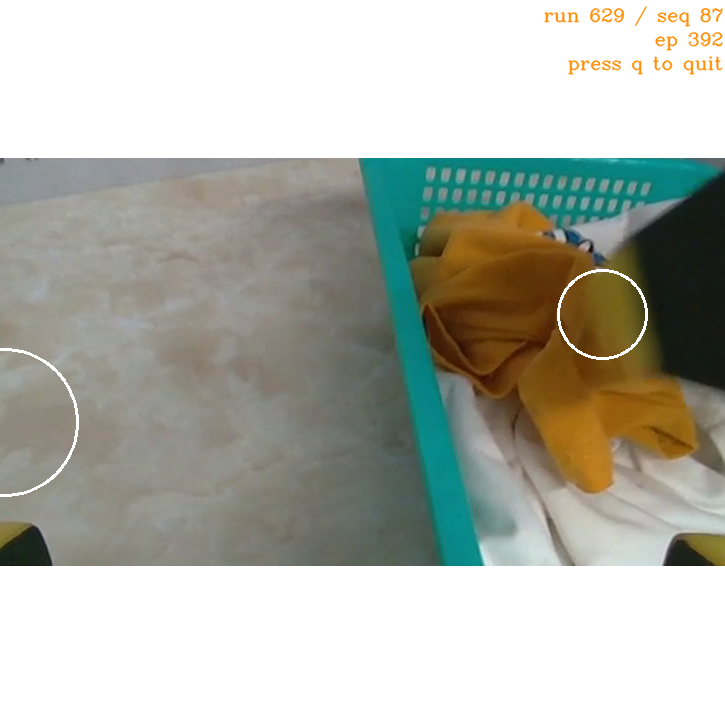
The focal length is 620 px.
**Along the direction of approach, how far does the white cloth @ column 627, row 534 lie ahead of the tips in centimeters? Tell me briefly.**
13.3 cm along the approach axis.

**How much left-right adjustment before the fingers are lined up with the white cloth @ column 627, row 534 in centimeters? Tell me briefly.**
11.9 cm right or so.

